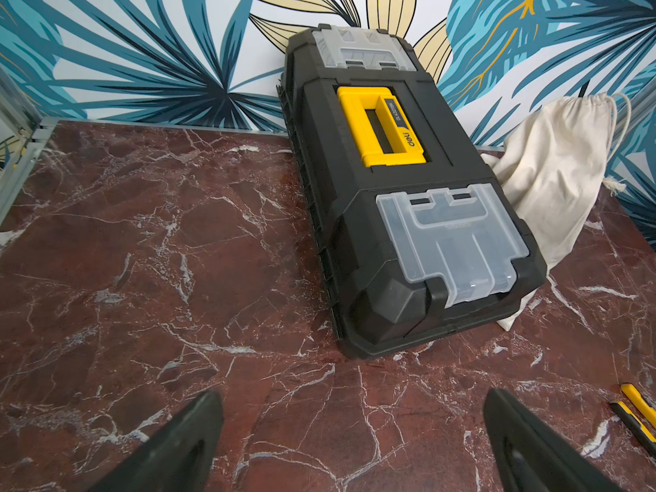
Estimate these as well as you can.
Query: The bag at (554,171) is how far from the camera in m? Leave out the unit.
Result: 0.258
Query: Are the camera and the spot at pixel (315,128) separated by more than 0.14m? Yes or no?
Result: yes
Query: Given the spot at pixel (301,454) and the spot at pixel (129,461), return the one farther from the camera.
Result: spot at pixel (301,454)
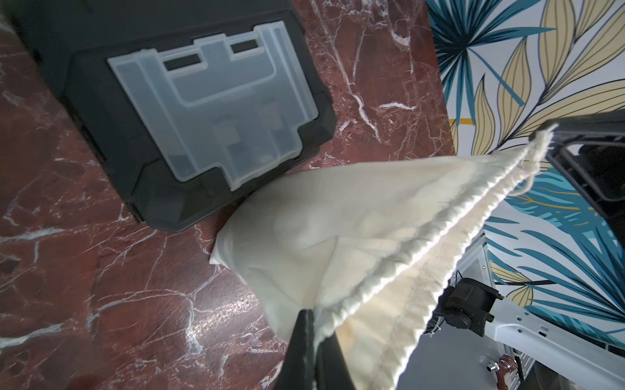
Query: The spot at pixel (498,43) is how far from the camera in m? Leave out the unit.
Result: 0.521
Query: Are the camera and the spot at pixel (337,111) separated by more than 0.2m? Yes or no?
Result: yes
Query: Given the spot at pixel (64,194) and the spot at pixel (488,104), return the one farther from the camera.
Result: spot at pixel (488,104)
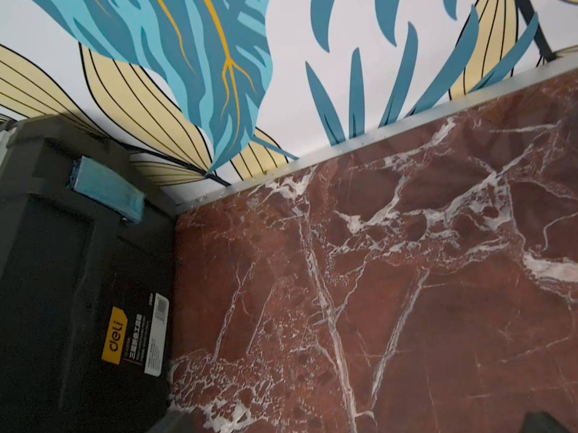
Query: The labelled toolbox at (31,277) is how far from the camera in m? Leave out the unit.
Result: 0.322
Query: Are the camera and the spot at pixel (449,63) separated by more than 0.15m? Yes or no?
Result: yes
Query: Given the spot at pixel (241,134) and the spot at pixel (560,374), return the one farther from the camera.
Result: spot at pixel (241,134)
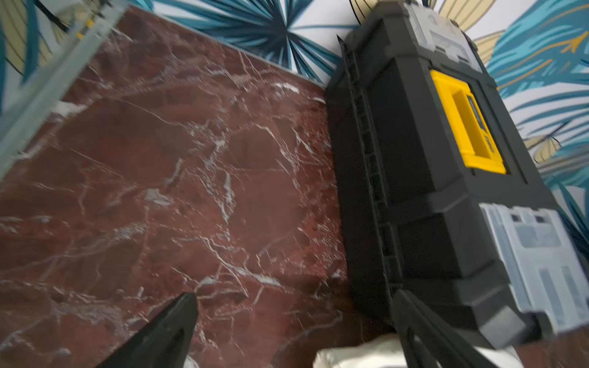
Query: The spot at pixel (488,297) is how far from the camera in m? Leave out the unit.
Result: 0.157
Query: Are the camera and the toolbox at (414,159) separated by more than 0.1m? Yes or no?
Result: yes
Query: Given the soil bag at (356,353) and the spot at pixel (358,50), return the one farther from the camera.
Result: spot at pixel (358,50)
